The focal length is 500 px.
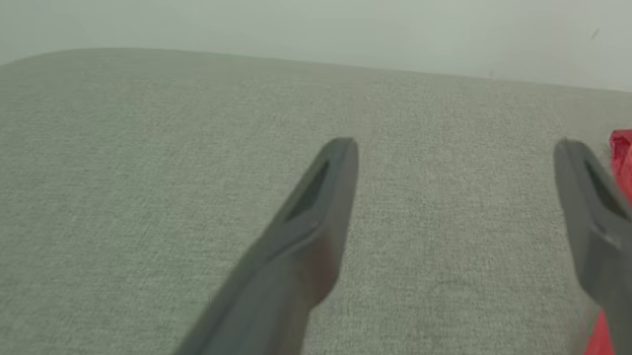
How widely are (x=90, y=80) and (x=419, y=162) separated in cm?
26.0

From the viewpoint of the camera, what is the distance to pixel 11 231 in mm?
271

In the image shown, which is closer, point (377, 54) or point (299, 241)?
point (299, 241)

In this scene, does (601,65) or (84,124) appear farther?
(601,65)

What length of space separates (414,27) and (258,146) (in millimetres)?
342

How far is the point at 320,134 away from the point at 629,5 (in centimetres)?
45.4

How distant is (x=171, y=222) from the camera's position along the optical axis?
266 millimetres

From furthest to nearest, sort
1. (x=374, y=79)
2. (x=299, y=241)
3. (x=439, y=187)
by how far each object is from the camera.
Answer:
(x=374, y=79) > (x=439, y=187) > (x=299, y=241)

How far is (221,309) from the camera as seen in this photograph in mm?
74

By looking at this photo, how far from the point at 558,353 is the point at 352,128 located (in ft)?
0.627

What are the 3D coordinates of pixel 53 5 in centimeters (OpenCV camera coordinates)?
(-30.0, -20.2, 63.5)

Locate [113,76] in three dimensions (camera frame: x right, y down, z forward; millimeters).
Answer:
(-150, -78, 412)

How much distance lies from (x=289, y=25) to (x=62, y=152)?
0.343 meters

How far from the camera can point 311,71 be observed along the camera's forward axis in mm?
419

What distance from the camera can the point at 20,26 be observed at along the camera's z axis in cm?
65.6

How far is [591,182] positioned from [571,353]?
0.452 feet

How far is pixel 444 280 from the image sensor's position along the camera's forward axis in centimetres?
22.4

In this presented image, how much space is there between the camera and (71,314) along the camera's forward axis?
228 millimetres

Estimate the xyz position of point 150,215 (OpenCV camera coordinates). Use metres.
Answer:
(-0.080, 0.018, 0.272)

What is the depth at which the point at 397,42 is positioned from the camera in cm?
59.1

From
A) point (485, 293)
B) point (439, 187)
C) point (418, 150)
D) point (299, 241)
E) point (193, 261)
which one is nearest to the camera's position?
point (299, 241)

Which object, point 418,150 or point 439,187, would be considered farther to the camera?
point 418,150

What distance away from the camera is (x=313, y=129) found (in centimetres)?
33.0
